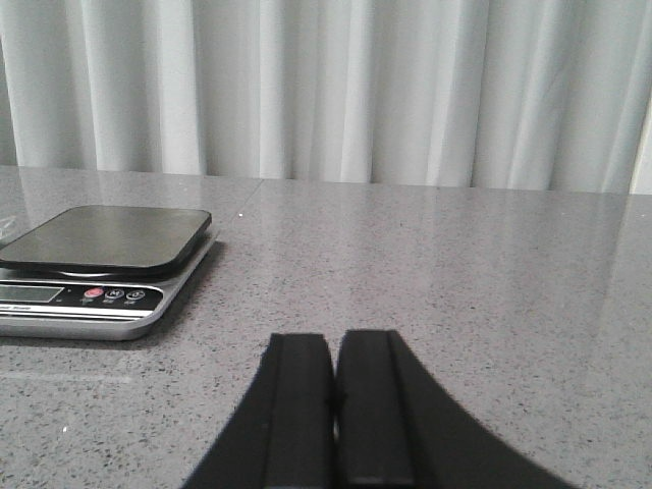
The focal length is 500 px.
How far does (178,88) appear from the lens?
767mm

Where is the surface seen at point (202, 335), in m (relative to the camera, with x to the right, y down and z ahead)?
(-0.082, 0.070, 0.340)

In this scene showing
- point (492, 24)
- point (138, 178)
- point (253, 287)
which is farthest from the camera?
point (138, 178)

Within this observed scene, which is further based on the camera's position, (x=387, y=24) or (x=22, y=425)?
(x=387, y=24)

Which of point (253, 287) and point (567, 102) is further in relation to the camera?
point (567, 102)

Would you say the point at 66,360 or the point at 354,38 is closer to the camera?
the point at 66,360

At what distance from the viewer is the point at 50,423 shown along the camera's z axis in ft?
0.845

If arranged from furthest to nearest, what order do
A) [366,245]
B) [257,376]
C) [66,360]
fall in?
[366,245], [66,360], [257,376]

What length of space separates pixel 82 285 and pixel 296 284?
16.3cm

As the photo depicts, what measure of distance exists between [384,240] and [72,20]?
22.97 inches

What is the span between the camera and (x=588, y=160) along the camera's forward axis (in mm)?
774

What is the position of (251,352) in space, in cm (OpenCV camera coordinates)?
(-4.6, 7.7, 32.2)

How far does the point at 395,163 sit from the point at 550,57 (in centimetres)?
26.1

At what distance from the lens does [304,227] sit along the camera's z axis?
22.46 inches

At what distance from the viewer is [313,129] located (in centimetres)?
78.8

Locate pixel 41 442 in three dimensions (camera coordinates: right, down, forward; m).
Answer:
(-0.136, 0.102, 0.245)

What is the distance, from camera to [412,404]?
0.081m

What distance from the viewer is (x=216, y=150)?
2.654ft

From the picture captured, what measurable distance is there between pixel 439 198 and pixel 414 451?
2.182 ft

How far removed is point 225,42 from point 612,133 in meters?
0.593

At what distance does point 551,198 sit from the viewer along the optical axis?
73.6cm

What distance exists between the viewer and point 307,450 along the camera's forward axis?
0.073 metres

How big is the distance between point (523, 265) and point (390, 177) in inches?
13.70
